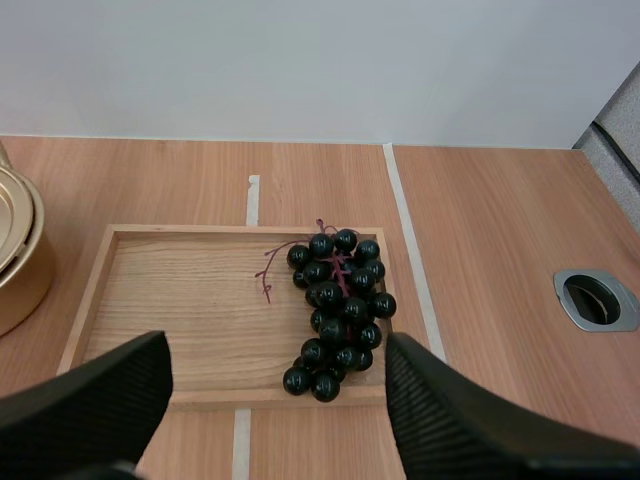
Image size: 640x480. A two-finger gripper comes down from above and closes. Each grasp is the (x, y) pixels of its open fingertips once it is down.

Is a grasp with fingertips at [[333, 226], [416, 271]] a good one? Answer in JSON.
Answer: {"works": false, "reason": "slips"}

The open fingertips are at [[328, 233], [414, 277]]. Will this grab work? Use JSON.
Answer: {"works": false, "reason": "slips"}

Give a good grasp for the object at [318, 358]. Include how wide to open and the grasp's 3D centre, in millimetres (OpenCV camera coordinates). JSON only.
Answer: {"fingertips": [[291, 284], [391, 333]], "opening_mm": 90, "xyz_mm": [14, 52, 314]}

